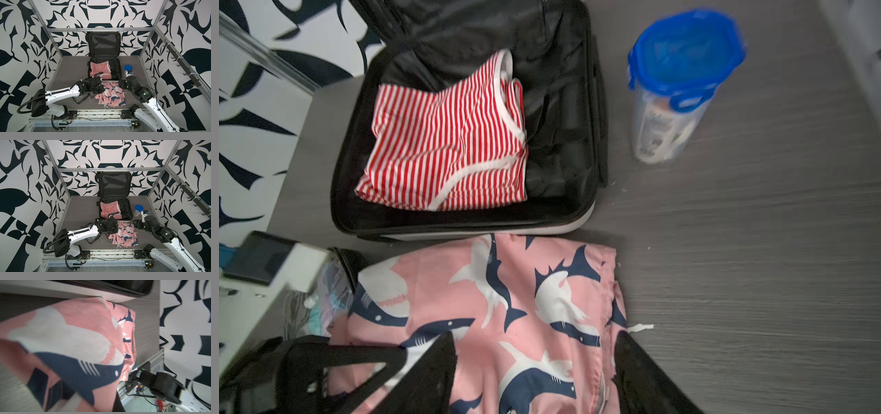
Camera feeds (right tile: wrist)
Prompt: Estimate depth: the shorts at [505, 287].
Response: 25.6 cm.

Prompt: The point at [521, 136] and the point at [436, 81]: which is further from the camera?
Response: The point at [436, 81].

Prompt: Distance of the shorts at [505, 287] relative to the point at [521, 136]?
Response: 18.9 cm.

Prompt: Between the point at [416, 205] and the point at [717, 238], which is nearer the lens?
Response: The point at [717, 238].

Prompt: Is the point at [703, 173] nearer to the point the photo was taken from than the point at [773, 390]?
Response: No.

Prompt: How distant is the point at [773, 390] from the point at [717, 238]?
Response: 14.2 cm.

Prompt: Work out how far the point at [714, 273] is from the camera's viewpoint.
Response: 26.5 cm.

